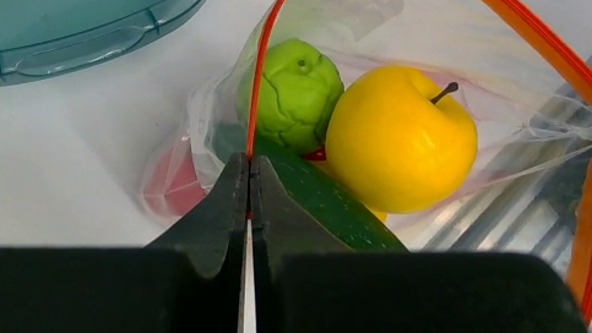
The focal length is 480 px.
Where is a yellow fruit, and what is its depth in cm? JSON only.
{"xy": [400, 145], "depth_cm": 23.3}
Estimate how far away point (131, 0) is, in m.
0.409
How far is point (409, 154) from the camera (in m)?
0.231
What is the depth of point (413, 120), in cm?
23.3
